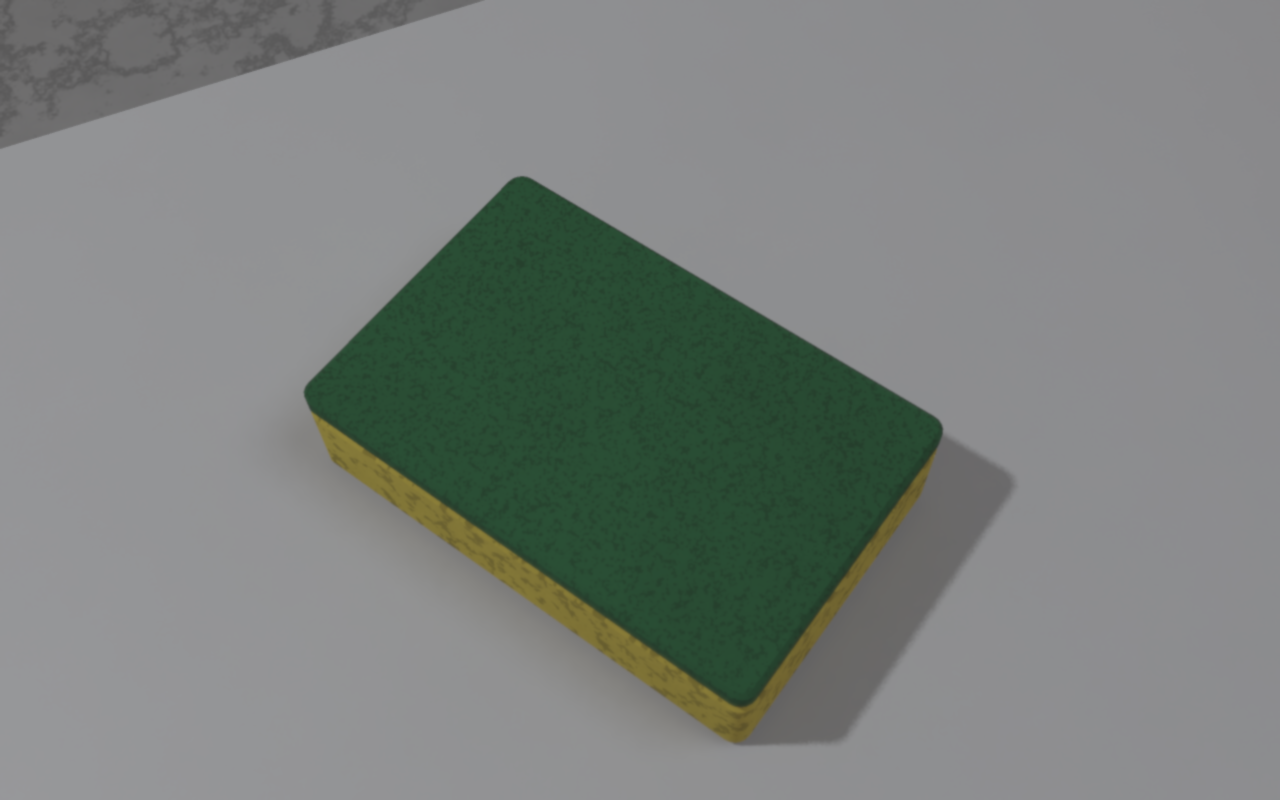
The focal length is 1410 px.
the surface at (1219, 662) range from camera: 28.5 centimetres
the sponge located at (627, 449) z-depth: 27.9 centimetres
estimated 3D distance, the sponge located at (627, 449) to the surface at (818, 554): 4.3 centimetres
